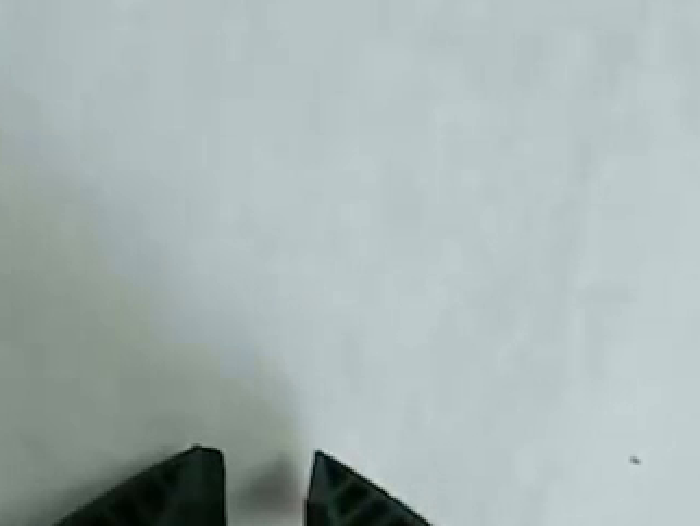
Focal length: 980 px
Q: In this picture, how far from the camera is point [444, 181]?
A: 13.1 centimeters
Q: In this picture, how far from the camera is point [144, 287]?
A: 12.2 centimeters
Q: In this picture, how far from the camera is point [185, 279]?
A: 12.3 centimeters
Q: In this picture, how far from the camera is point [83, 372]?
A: 12.0 centimeters
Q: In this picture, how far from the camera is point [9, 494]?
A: 11.8 centimeters
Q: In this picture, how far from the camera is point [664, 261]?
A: 13.9 centimeters
